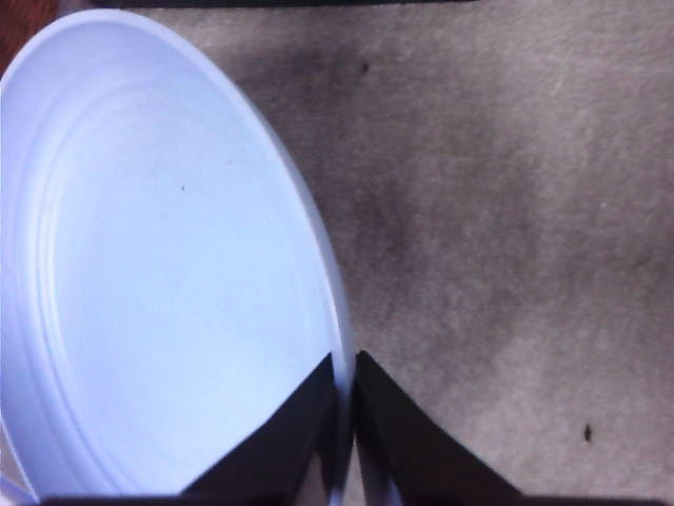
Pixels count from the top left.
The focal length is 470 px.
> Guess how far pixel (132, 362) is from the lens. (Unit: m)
It's 0.194 meters away.
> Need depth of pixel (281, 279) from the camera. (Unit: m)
I'd estimate 0.137 meters.
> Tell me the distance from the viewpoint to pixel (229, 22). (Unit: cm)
Estimated at 24.3 centimeters.
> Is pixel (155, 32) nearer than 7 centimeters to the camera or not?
No.
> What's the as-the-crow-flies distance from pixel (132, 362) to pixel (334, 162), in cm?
My estimate is 11.8 centimeters.
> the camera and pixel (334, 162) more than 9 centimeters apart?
Yes.
